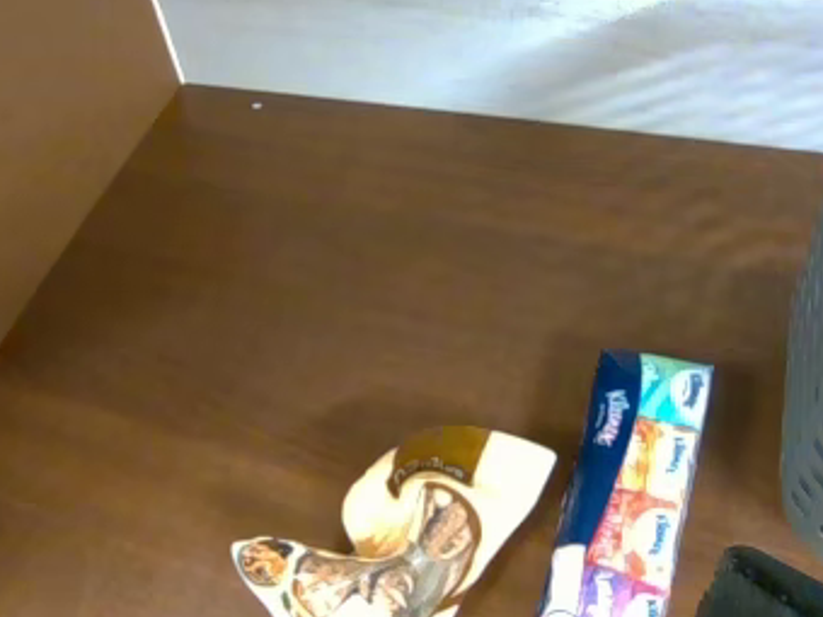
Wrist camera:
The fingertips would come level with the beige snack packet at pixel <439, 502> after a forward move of 345 mm.
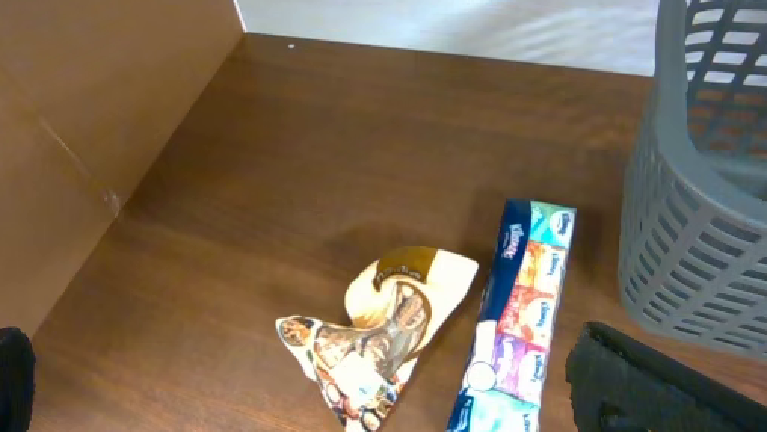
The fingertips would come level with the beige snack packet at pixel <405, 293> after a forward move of 343 mm.
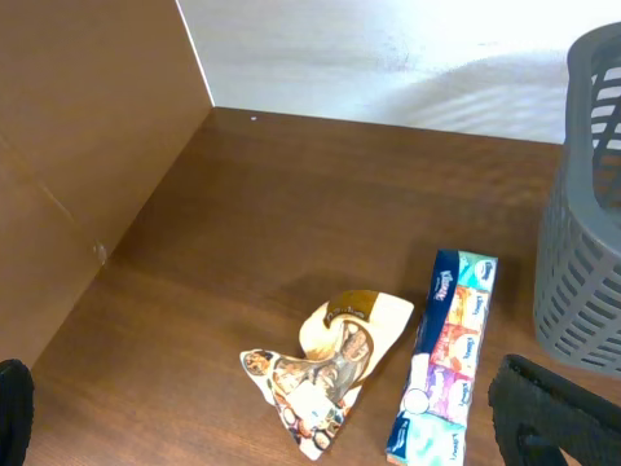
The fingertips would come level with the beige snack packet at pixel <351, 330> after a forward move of 343 mm.
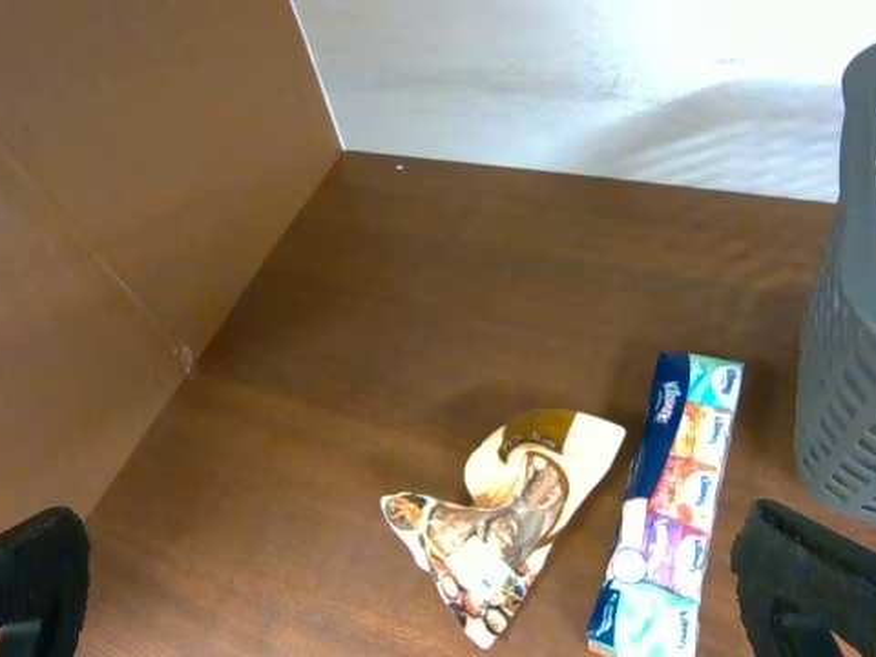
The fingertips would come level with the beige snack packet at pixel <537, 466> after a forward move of 343 mm.
